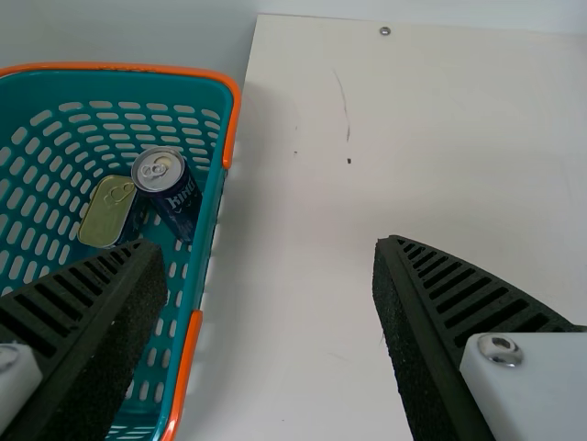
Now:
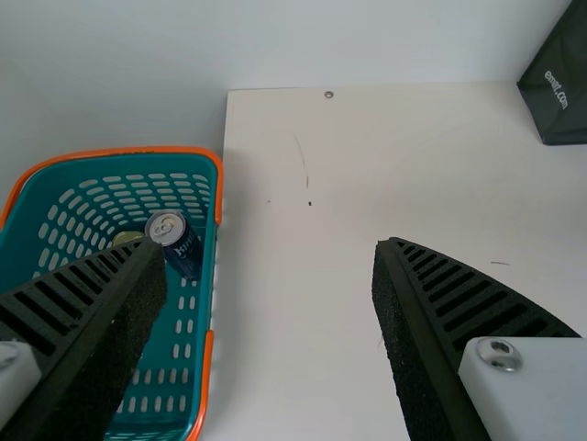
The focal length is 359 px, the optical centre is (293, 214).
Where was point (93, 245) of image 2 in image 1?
[73, 187]
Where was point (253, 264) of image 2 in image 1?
[267, 229]
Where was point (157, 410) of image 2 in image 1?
[128, 396]
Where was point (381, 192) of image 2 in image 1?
[442, 157]
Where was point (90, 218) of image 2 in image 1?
[72, 152]
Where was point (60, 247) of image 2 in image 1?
[27, 182]
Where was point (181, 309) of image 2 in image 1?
[171, 277]
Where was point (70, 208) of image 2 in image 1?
[45, 134]
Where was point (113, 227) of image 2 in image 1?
[101, 169]
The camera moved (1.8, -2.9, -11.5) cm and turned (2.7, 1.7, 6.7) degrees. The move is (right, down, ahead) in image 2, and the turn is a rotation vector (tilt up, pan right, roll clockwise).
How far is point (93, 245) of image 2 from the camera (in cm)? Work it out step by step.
Match in image 1: (73, 187)
Lens distortion: small
Corrected for the turn = (73, 187) rotated by (-2.7, -1.7, -6.7) degrees = (58, 231)
Parallax in x = 58 - 93 = -35 px
Pixels from centre = 58 - 293 = -235 px
Depth = (focal length * move right - pixels from centre * move ahead) / parallax = (359 * 1.8 - (-235) * (-11.5)) / (-35) = (646.2 - 2702.5) / (-35) = -2056.3 / (-35) = 58.8 cm
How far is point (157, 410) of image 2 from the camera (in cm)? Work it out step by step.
Match in image 1: (128, 396)
Lens distortion: small
Corrected for the turn = (128, 396) rotated by (-2.7, -1.7, -6.7) degrees = (135, 440)
Parallax in y = 440 - 410 = 30 px
Pixels from centre = 440 - 214 = 226 px
Depth = (focal length * move down - pixels from centre * move ahead) / parallax = (359 * (-2.9) - 226 * (-11.5)) / 30 = (-1041.1 - (-2599)) / 30 = 1557.9 / 30 = 51.9 cm
